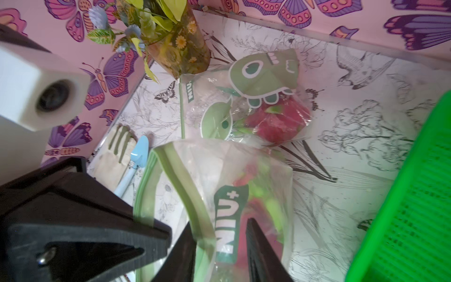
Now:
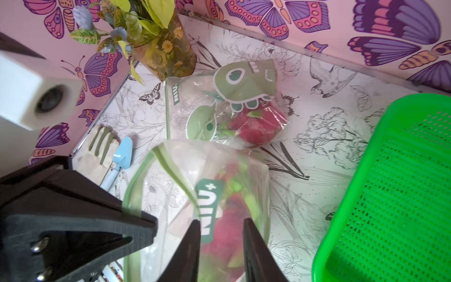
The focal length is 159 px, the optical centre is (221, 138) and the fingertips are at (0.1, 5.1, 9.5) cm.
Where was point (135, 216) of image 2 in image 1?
[147, 225]
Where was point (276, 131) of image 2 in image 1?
[298, 128]
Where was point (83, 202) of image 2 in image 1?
[93, 209]
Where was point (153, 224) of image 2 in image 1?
[167, 234]
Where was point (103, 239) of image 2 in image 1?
[115, 248]
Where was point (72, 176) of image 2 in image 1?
[82, 180]
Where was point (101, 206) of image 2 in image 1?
[111, 213]
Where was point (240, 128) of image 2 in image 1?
[258, 125]
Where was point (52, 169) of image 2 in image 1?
[63, 172]
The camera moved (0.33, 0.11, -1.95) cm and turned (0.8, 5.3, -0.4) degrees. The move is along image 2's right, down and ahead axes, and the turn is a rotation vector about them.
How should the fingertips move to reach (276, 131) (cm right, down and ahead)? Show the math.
Same point in image 1: (298, 128)
Lens distortion: small
With the camera's turn undone = (298, 128) rotated by (-0.8, -5.3, 0.4) degrees = (281, 131)
Disparity in x = 281 − 276 = 5 px, too small to triangulate
Estimated depth ≈ 32.8 cm
Right of the camera ≈ 11.3 cm
Down from the camera ≈ -1.3 cm
From the fingertips = (right, down, depth) − fingertips = (11.3, -1.3, 32.8) − (0.1, 5.1, 9.5) = (11.2, -6.4, 23.3) cm
Between the fingers? no
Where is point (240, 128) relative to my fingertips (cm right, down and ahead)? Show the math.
Same point in image 1: (258, 125)
Lens distortion: small
With the camera's turn undone = (258, 125) rotated by (-0.8, -5.3, 0.4) degrees = (243, 128)
Disparity in x = 243 − 240 = 3 px, too small to triangulate
Estimated depth ≈ 34.3 cm
Right of the camera ≈ 4.1 cm
Down from the camera ≈ -2.0 cm
From the fingertips = (right, down, depth) − fingertips = (4.1, -2.0, 34.3) − (0.1, 5.1, 9.5) = (4.0, -7.1, 24.8) cm
Between the fingers? no
